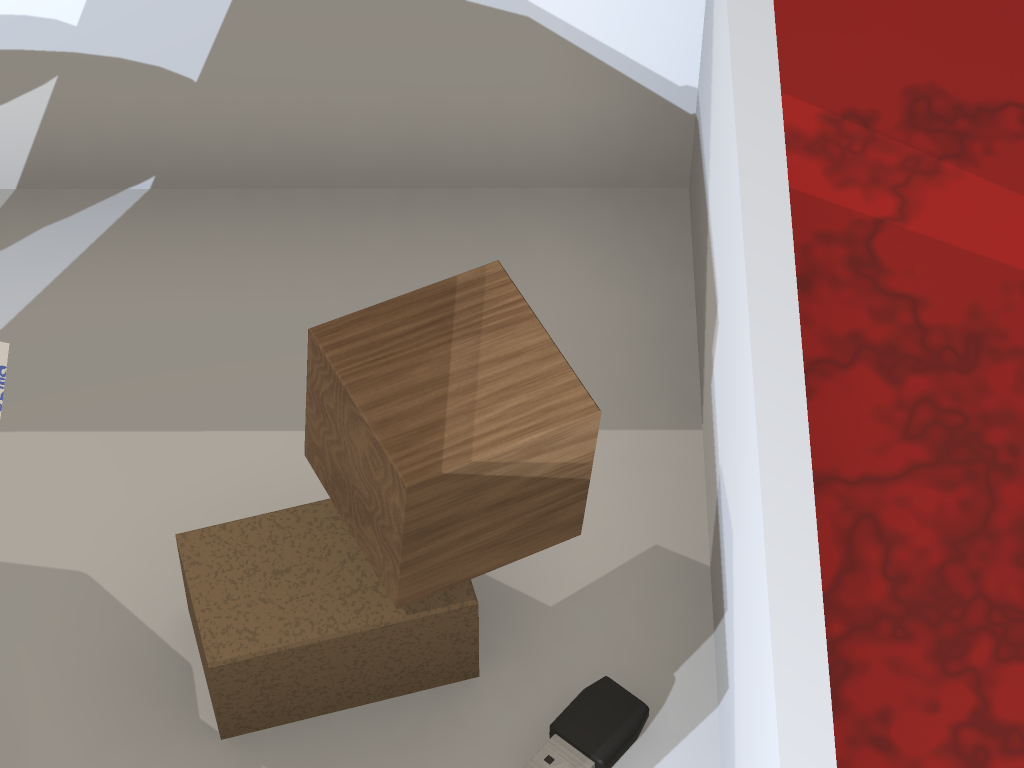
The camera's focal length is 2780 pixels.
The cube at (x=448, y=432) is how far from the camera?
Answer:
59.7 cm
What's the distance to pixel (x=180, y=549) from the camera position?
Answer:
63.7 cm
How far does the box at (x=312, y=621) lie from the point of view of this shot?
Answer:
62.5 cm
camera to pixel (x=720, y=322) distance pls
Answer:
64.4 cm
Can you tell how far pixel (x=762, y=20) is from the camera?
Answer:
62.1 cm
